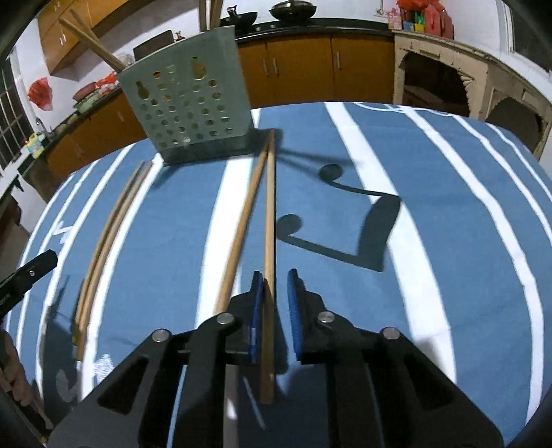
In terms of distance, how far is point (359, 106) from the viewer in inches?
11.20

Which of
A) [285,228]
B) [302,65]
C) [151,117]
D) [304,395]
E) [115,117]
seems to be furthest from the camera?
[115,117]

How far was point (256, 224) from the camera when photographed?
0.166 metres

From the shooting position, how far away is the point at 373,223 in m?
0.149

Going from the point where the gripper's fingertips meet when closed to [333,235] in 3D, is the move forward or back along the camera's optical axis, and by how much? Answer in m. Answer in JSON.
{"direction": "forward", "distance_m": 0.019}

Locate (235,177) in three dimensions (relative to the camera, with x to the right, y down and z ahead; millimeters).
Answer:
(-40, -46, 207)

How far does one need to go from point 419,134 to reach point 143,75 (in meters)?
0.342

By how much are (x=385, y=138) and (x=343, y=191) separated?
0.382 ft

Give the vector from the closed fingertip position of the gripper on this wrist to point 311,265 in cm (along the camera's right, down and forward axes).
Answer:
(2.2, -0.9, 0.8)

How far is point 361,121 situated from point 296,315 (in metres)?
0.268

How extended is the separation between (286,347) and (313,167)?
0.159 meters

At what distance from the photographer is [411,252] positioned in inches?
5.06

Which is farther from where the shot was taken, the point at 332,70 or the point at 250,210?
the point at 332,70

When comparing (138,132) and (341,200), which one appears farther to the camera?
(138,132)

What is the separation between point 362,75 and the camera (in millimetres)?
1030

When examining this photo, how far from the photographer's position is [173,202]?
7.94 inches

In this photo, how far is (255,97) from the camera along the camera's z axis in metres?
1.194

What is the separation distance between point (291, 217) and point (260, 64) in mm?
1279

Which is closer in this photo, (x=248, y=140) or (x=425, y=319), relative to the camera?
(x=425, y=319)

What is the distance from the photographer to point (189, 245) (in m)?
0.162

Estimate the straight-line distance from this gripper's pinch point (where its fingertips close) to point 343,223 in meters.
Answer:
0.066

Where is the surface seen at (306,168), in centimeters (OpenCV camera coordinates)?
(2.9, -5.4, 20.0)

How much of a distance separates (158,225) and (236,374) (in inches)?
5.92

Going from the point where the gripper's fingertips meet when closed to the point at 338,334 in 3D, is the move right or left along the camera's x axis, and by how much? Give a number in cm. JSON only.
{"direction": "right", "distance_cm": 2.2}

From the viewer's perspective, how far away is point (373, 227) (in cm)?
14.7

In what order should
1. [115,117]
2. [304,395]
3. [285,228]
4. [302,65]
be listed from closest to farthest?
[304,395]
[285,228]
[302,65]
[115,117]

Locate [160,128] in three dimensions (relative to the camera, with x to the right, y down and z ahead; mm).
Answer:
(-137, -113, 207)
